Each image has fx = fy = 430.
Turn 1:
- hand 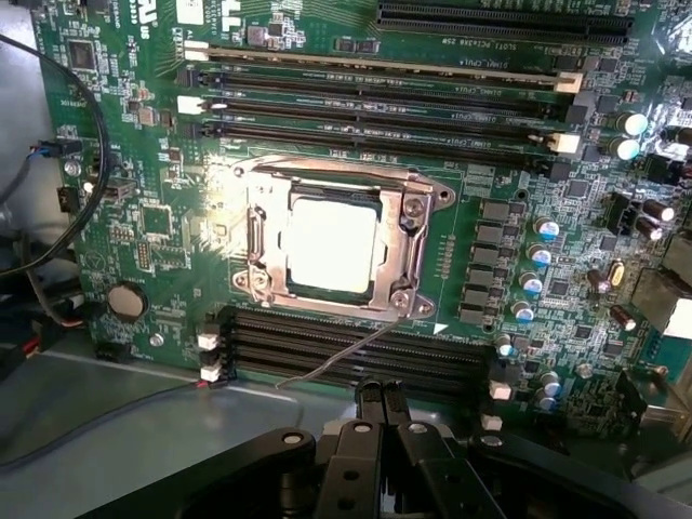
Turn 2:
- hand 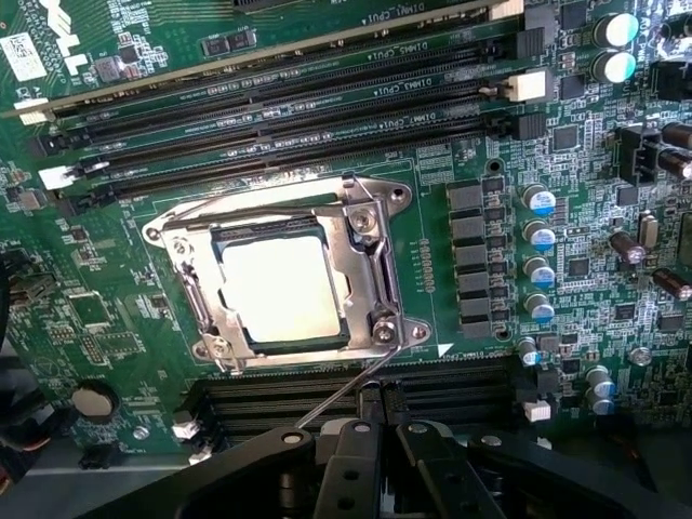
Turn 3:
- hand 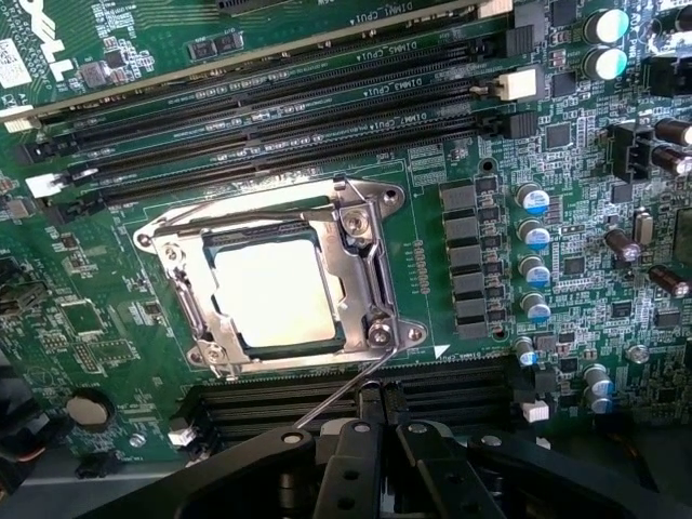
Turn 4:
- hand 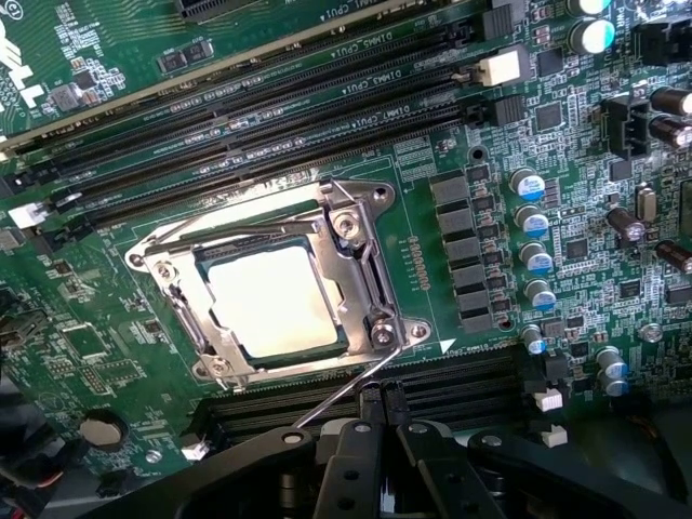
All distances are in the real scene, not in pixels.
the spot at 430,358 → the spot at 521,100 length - 10.2cm
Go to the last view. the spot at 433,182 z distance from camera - 13.2cm
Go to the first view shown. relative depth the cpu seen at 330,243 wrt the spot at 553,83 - 5.0cm
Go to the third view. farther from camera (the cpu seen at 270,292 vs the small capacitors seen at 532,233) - the cpu
